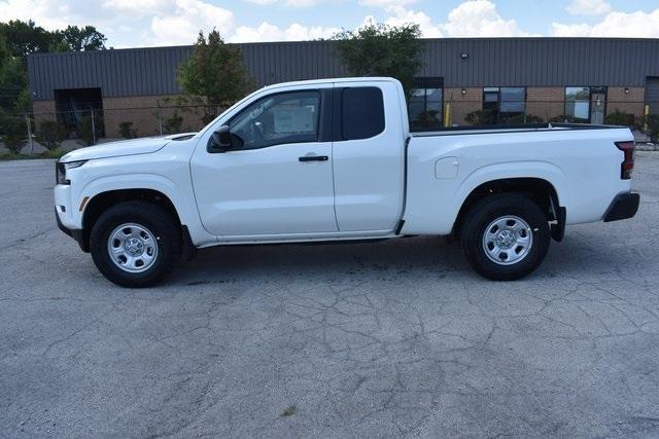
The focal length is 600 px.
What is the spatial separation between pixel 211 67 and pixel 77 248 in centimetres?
1865

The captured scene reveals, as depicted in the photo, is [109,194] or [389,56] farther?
[389,56]

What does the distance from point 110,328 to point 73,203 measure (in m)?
1.53

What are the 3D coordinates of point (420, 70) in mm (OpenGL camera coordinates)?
(4759, 7798, -31094)

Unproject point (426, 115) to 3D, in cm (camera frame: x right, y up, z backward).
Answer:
(497, 531, -3041)

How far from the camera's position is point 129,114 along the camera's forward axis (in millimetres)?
35688

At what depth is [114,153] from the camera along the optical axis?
5.80 m

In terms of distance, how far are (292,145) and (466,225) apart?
6.12 ft

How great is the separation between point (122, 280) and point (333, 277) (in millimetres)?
2118

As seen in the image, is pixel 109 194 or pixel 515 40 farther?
pixel 515 40

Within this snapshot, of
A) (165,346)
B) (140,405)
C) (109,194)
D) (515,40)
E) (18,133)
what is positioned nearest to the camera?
(140,405)

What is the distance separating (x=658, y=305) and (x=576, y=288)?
0.73 metres

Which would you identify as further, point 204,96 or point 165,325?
point 204,96

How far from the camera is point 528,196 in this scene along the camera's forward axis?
5996 mm

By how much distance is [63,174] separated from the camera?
5.98m

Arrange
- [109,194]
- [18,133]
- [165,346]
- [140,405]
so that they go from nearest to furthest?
1. [140,405]
2. [165,346]
3. [109,194]
4. [18,133]

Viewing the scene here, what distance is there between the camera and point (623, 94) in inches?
1363

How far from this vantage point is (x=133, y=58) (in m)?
35.5

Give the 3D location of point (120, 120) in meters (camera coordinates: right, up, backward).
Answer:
(-12.46, 5.90, -35.56)

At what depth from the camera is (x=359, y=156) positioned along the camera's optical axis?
5.65 m

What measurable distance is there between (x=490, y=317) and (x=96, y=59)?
119 feet

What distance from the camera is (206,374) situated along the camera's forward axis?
160 inches

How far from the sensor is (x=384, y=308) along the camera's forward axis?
521 centimetres
